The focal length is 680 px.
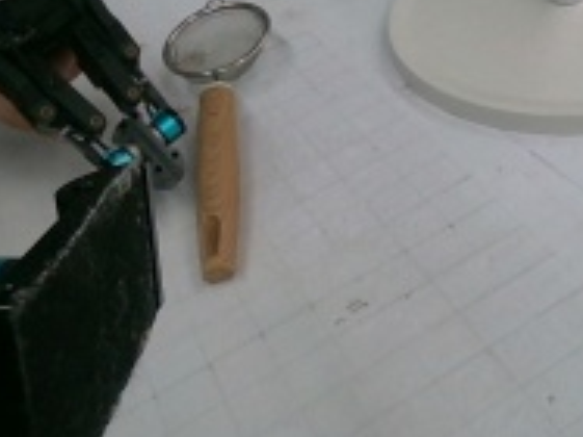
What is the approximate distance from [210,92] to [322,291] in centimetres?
14.3

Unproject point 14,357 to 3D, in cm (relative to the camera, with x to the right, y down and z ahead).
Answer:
(-2.6, 1.3, 6.6)

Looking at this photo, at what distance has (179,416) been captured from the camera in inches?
10.58

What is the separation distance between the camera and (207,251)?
0.310 metres

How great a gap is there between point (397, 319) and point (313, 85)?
0.172m

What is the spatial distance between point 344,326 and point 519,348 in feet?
0.224

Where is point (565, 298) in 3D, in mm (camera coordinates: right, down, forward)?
(105, 30, 256)

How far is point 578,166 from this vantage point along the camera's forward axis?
11.72 inches

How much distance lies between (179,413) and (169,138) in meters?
0.135

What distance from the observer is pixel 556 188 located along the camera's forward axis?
11.53 inches

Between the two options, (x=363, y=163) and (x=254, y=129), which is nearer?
(x=363, y=163)

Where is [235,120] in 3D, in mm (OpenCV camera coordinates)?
(-30, -53, 362)

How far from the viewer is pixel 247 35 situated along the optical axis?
1.439 feet

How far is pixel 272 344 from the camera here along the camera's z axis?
279 millimetres

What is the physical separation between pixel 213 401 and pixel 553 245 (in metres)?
0.150

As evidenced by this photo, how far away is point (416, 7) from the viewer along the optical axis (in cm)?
40.1

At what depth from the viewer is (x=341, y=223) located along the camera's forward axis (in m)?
0.313

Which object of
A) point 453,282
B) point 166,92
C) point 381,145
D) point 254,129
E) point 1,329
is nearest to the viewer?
point 1,329

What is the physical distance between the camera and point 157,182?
0.336 meters

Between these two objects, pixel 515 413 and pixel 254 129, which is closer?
pixel 515 413

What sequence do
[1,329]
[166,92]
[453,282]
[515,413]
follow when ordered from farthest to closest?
1. [166,92]
2. [453,282]
3. [515,413]
4. [1,329]

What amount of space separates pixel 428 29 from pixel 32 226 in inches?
9.68
